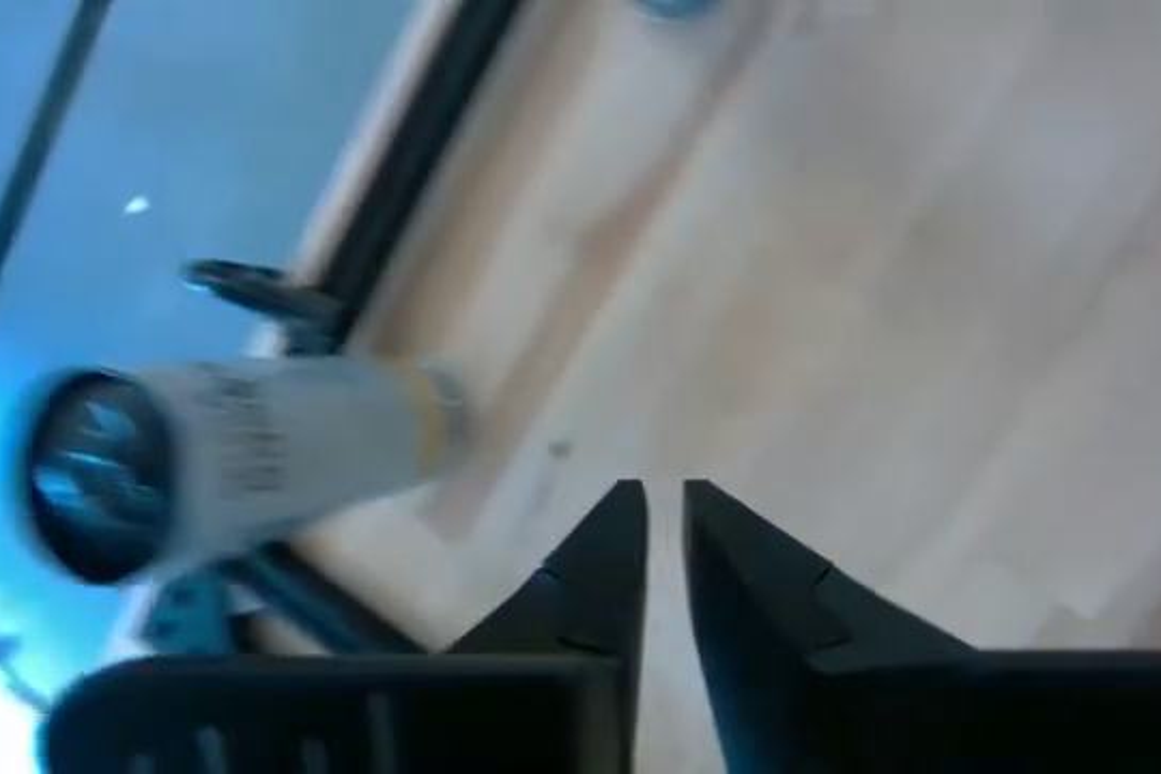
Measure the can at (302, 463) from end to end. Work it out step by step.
Actual size: about 15.5 cm
Edges: (13, 482), (462, 453)
Size in the image = sqrt((462 - 13)^2 + (482 - 453)^2) = 450 px
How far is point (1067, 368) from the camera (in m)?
0.25
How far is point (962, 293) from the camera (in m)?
0.26
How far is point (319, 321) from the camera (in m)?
0.30
